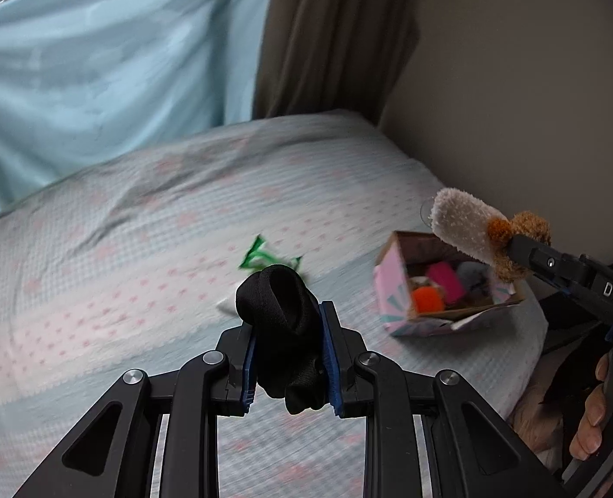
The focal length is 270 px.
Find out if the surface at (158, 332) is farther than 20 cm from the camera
yes
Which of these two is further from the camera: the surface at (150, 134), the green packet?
the surface at (150, 134)
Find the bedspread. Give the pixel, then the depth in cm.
(96, 279), 37.7 cm
